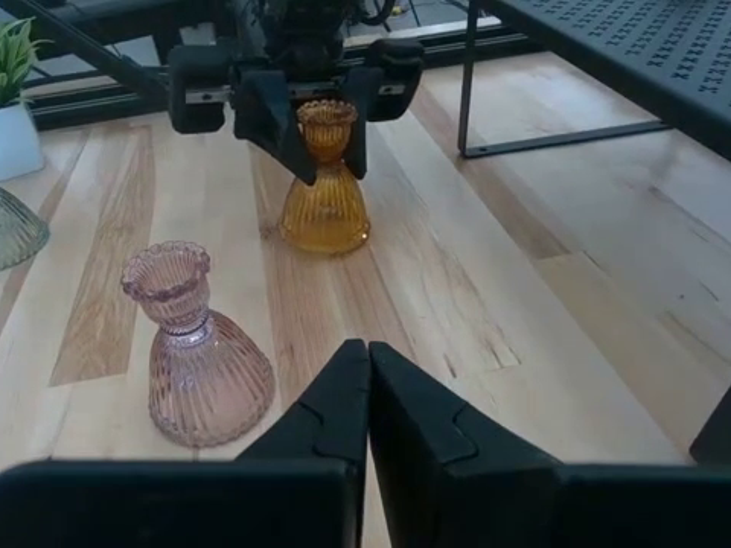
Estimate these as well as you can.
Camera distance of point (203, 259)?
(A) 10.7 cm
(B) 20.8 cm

B

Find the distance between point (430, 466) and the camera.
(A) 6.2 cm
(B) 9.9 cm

A

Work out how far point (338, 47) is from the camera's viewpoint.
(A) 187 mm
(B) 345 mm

B

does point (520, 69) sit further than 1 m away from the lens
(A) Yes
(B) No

B

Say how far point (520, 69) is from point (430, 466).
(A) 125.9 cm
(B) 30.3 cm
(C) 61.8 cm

C

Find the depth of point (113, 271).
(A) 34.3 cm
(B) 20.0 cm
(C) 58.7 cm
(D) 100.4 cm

A

